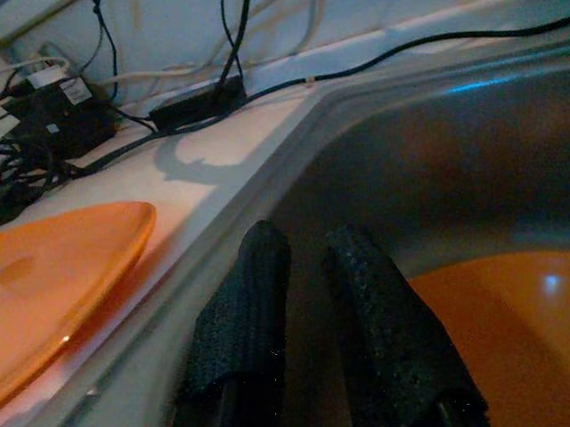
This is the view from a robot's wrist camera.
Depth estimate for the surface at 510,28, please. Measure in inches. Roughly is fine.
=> 12in
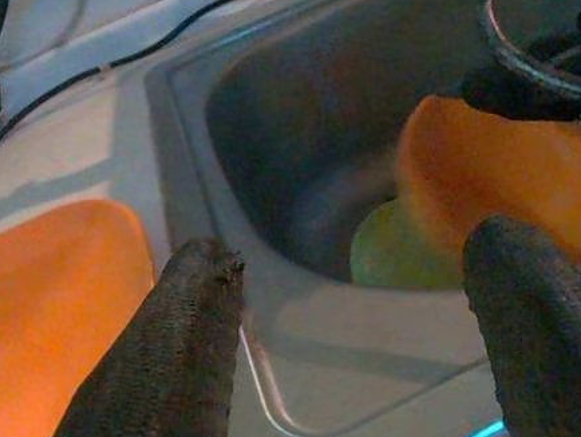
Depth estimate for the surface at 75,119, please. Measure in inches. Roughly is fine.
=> 17in
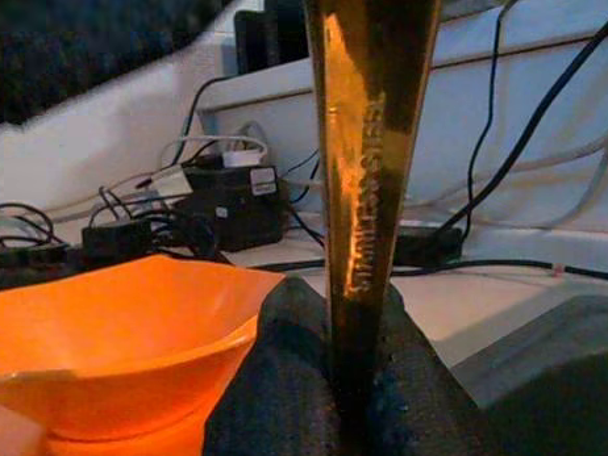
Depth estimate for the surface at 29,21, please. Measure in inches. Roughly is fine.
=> 3in
